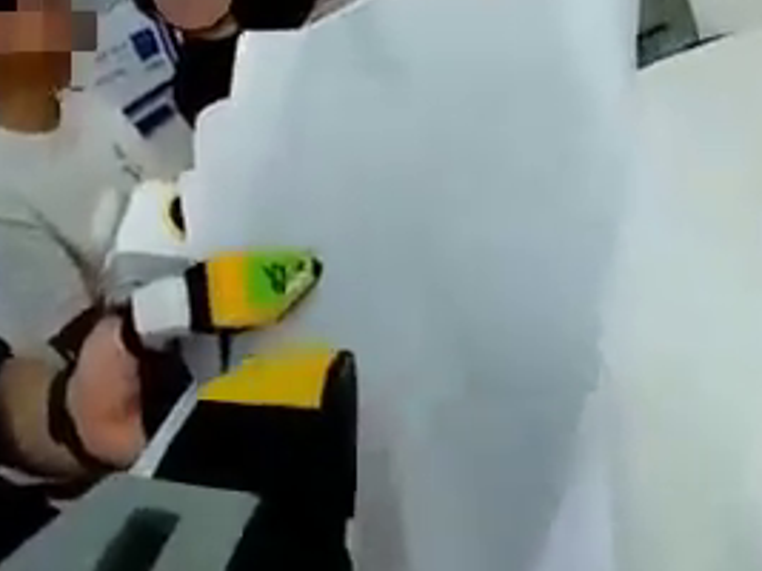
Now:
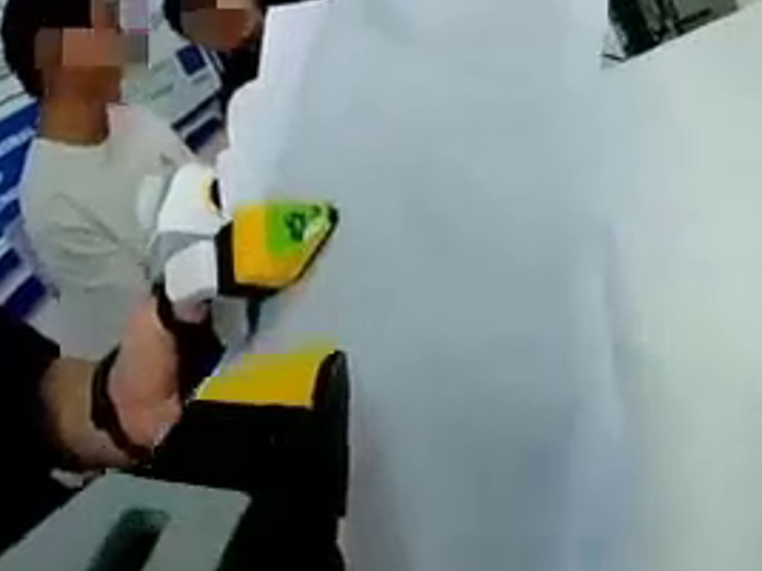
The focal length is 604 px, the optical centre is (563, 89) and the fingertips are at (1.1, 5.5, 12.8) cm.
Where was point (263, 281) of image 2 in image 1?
[242, 323]
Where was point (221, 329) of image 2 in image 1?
[190, 358]
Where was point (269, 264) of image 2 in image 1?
[248, 310]
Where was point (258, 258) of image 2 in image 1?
[236, 303]
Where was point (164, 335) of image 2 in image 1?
[126, 357]
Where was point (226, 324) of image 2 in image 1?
[196, 354]
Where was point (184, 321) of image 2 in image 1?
[151, 349]
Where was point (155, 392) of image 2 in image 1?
[116, 410]
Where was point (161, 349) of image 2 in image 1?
[123, 370]
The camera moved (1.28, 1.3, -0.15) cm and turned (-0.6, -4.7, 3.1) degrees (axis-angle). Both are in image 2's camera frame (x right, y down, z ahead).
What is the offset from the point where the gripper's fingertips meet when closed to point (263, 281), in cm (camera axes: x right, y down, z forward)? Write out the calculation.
Match in image 1: (242, 323)
Lens distortion: too large to triangulate
Depth ≈ 18.7 cm
Right of the camera ≈ -10.6 cm
Down from the camera ≈ 6.8 cm
From the fingertips = (right, down, depth) - fingertips = (-10.6, 6.8, 18.7) - (1.1, 5.5, 12.8) = (-11.7, 1.3, 5.9) cm
Would closing now pinch that exact spot? no
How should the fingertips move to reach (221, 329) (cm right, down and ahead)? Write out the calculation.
Match in image 1: (190, 358)
Lens distortion: too large to triangulate
Depth ≈ 22.1 cm
Right of the camera ≈ -15.2 cm
Down from the camera ≈ 10.7 cm
From the fingertips = (right, down, depth) - fingertips = (-15.2, 10.7, 22.1) - (1.1, 5.5, 12.8) = (-16.3, 5.2, 9.3) cm
Would closing now pinch that exact spot? no
